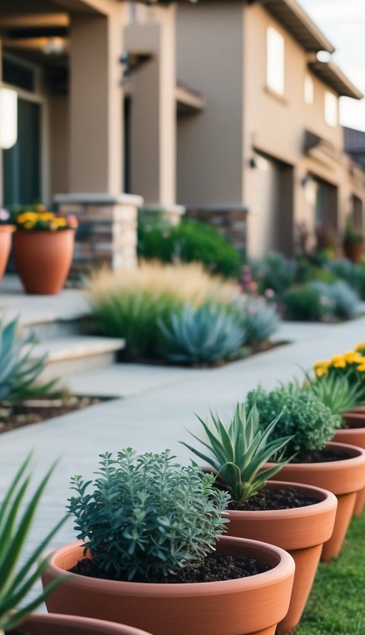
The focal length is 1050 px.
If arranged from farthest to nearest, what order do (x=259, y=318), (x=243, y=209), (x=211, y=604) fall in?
(x=243, y=209) > (x=259, y=318) > (x=211, y=604)

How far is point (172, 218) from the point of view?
614 inches

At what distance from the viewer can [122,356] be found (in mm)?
11226

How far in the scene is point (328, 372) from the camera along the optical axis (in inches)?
250

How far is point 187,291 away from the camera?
11.9 m

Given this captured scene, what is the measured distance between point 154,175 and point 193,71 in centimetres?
532

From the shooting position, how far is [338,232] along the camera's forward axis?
30.0 m

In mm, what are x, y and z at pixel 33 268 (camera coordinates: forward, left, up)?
(11734, 1672, 548)

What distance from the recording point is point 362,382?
20.8ft

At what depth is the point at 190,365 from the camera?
11.0 meters

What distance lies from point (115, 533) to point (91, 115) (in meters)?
10.6

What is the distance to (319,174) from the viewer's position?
2773 centimetres

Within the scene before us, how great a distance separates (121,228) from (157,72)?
3199 mm

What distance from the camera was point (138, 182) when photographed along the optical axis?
50.8ft

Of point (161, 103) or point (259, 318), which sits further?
point (161, 103)

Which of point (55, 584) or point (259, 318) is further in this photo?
point (259, 318)

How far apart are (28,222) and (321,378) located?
254 inches

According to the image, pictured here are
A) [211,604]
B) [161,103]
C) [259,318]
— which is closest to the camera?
[211,604]

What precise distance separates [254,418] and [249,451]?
12cm

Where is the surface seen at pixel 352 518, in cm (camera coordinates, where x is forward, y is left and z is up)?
(559, -91, -107)

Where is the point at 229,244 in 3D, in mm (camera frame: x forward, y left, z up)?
(18372, -819, 1283)

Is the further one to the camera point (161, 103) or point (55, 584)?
point (161, 103)

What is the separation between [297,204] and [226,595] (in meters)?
22.2
